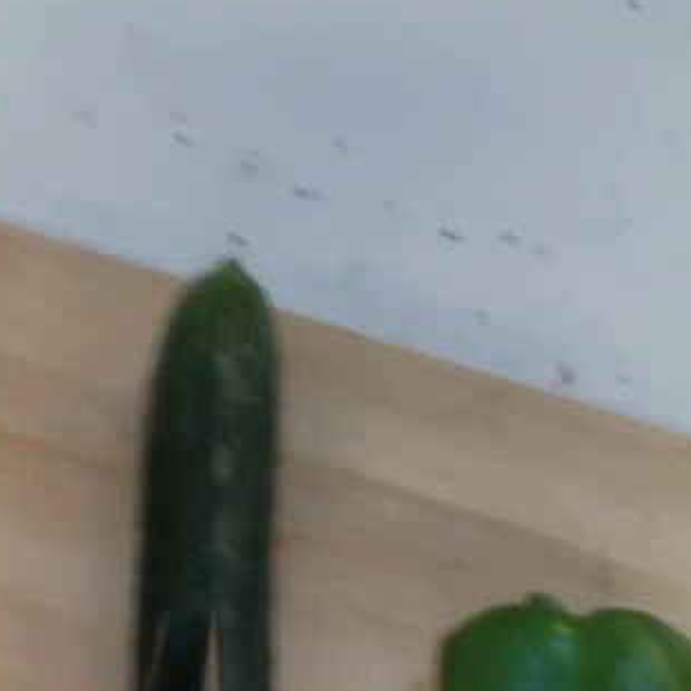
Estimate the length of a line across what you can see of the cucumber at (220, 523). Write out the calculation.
Physical span ≈ 3.7 cm
Edge pixels: (140, 522), (272, 525)
Span in pixels = √((272 − 140)² + (525 − 522)²) = 132 px
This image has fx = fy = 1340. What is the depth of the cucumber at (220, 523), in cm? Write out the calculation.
Distance from the camera = focal length × physical span ÷ span in pixels = 1340 × 3.7 ÷ 132 = 37.6 cm
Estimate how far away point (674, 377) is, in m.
0.423
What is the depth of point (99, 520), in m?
0.427
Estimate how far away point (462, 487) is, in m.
0.413
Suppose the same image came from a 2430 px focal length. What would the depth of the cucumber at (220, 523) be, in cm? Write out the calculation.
Distance from the camera = focal length × physical span ÷ span in pixels = 2430 × 3.7 ÷ 132 = 68.1 cm
